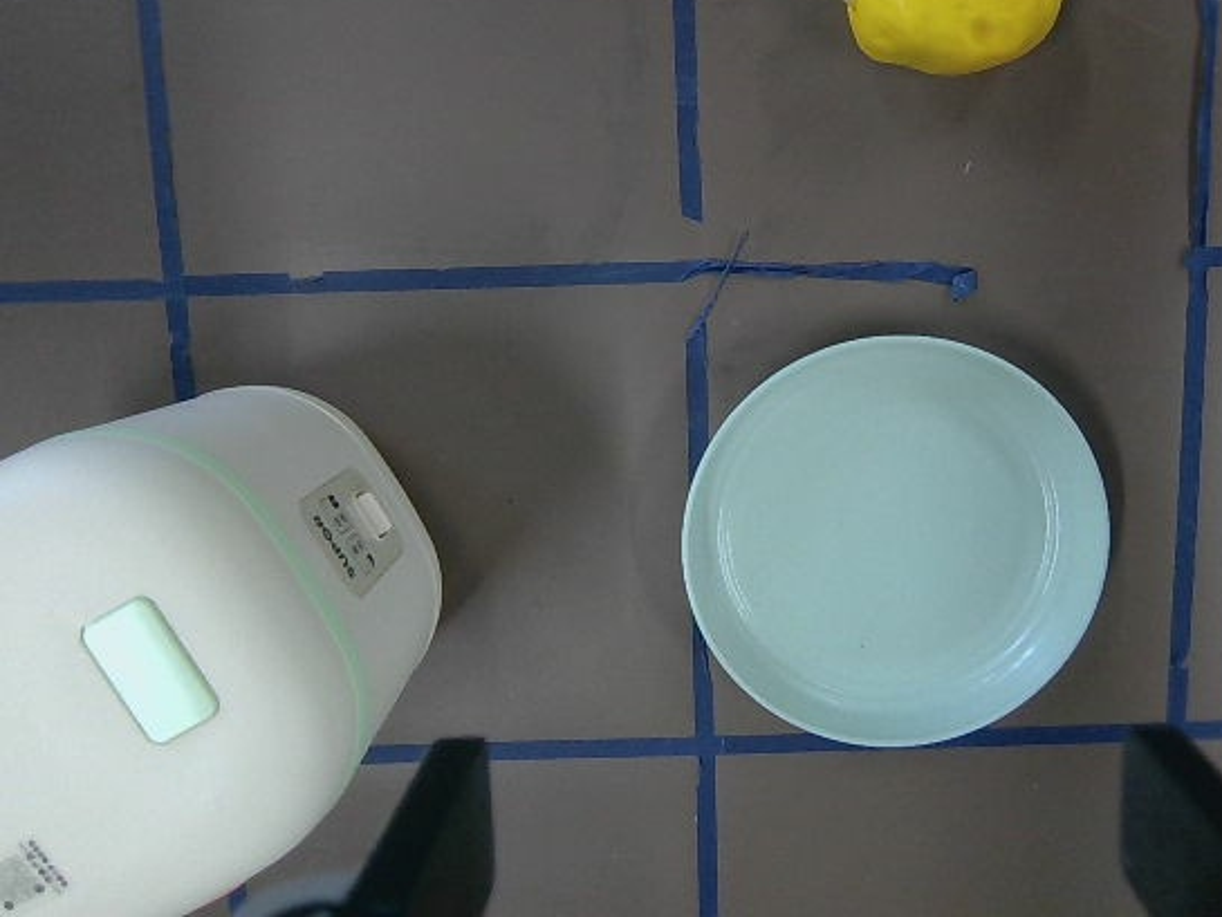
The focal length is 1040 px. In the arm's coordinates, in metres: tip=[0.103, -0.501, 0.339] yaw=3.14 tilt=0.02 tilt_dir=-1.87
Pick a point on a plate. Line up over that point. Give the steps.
Plate: pixel (900, 530)
Where the gripper would land: (746, 439)
Error right in the picture ≈ 0.073 m
Error up in the picture ≈ -0.048 m
Picture right, in the arm's axes = (cos(yaw), sin(yaw)) = (cos(3.14), sin(3.14)) = (-1.000, 0.002)
Picture up, in the arm's axes = (-sin(yaw), cos(yaw)) = (-0.002, -1.000)
Move = error right × picture right + error up × picture up = 0.073 × (-1.000, 0.002) + (-0.048) × (-0.002, -1.000) = (-0.073, 0.048) m
Target = tip + move = (0.103, -0.501) + (-0.073, 0.048) = (0.030, -0.453) m
Distance to move = √((-0.073)² + 0.048²) = 0.087 m
Already lined up (within 0.02 m)? 0.087 ≥ 0.02, so no
